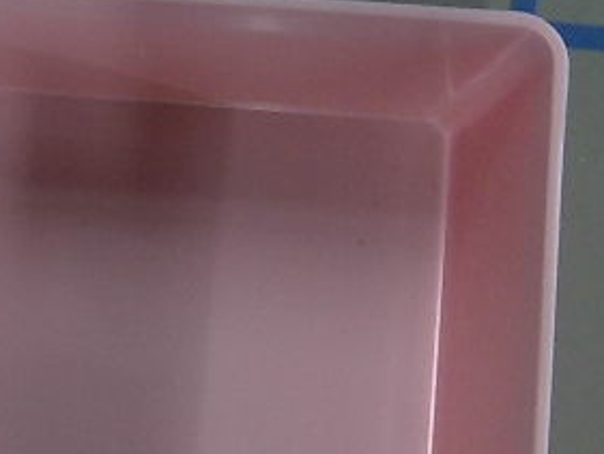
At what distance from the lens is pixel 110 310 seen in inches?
15.33

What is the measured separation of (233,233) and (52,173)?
77mm

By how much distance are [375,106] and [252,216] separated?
64 mm

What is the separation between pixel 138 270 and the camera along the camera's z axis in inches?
15.44

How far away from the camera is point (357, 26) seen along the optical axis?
0.321 m

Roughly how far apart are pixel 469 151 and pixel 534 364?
109 millimetres

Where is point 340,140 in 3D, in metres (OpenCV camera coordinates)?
(0.015, -0.034, 0.405)

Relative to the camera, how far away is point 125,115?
399 mm

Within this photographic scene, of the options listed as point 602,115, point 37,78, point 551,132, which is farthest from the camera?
point 602,115

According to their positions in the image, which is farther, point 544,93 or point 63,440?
point 63,440

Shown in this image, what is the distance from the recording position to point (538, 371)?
303mm

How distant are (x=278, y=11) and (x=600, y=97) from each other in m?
0.164

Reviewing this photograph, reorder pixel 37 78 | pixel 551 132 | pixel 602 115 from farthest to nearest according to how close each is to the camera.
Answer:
pixel 602 115, pixel 37 78, pixel 551 132

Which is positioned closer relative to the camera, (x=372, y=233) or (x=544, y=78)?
(x=544, y=78)

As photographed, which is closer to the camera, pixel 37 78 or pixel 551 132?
pixel 551 132

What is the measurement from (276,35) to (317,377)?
0.453 feet

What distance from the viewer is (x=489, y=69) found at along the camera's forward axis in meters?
0.349

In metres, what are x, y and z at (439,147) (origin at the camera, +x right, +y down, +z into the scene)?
(0.054, -0.032, 0.408)

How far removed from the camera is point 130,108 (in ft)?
1.311

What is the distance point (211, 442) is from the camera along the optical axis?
0.387 meters

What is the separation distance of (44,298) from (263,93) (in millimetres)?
119

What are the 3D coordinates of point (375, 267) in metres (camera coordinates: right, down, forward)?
(0.029, 0.016, 0.401)

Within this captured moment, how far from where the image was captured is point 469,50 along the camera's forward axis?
0.335 m
